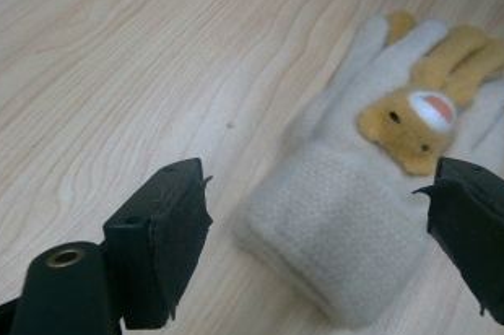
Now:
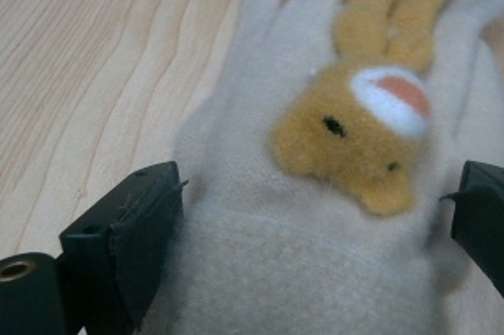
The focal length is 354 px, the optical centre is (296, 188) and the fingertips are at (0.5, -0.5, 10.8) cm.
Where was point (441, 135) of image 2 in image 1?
[463, 142]
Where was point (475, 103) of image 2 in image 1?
[491, 136]
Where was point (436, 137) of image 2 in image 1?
[458, 141]
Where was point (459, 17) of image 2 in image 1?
[498, 87]
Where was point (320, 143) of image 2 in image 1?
[385, 125]
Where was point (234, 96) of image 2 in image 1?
[344, 92]
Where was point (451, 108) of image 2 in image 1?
[475, 131]
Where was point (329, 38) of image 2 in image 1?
[408, 74]
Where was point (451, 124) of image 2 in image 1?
[472, 139]
